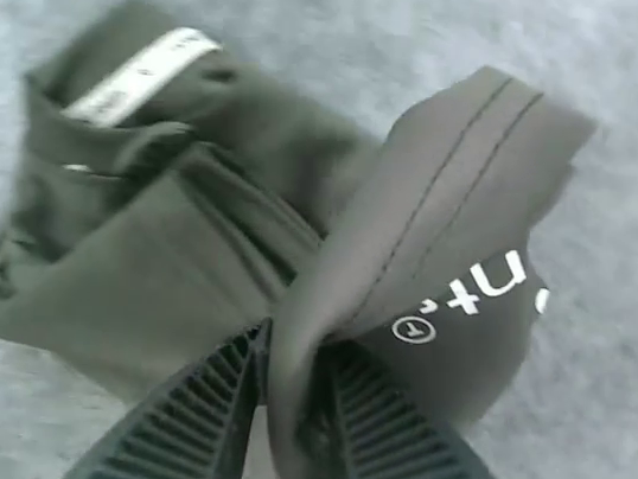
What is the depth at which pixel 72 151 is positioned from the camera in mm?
167

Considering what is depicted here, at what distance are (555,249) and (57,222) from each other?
0.18 meters

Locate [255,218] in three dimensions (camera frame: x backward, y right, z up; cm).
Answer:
(-18.3, -2.2, 0.7)

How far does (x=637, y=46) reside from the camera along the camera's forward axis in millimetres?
203

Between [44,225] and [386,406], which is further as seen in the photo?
[44,225]

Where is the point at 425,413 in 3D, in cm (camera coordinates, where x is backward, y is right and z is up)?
(-9.8, 2.0, -3.2)

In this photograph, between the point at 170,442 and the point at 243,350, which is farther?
the point at 243,350

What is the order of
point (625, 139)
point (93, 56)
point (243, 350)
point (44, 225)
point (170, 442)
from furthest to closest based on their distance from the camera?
point (625, 139)
point (44, 225)
point (93, 56)
point (243, 350)
point (170, 442)

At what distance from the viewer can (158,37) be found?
0.16 metres

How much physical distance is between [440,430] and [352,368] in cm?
2.6

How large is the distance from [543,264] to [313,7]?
13.2 centimetres

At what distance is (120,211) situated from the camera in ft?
0.56

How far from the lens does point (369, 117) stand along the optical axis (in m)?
0.20

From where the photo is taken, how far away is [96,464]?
3.22 inches

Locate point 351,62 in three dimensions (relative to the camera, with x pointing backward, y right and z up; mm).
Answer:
(-196, 12, 64)

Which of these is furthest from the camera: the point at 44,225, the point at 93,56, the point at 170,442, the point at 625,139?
the point at 625,139

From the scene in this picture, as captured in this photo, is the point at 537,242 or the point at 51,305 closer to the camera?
the point at 51,305

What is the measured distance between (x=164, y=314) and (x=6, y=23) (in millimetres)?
113

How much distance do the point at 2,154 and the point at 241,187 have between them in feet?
0.29

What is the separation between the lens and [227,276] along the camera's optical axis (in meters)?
0.18

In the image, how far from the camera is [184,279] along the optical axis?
17.5 centimetres

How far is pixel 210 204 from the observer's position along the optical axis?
0.17m

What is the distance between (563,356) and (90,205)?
0.626ft
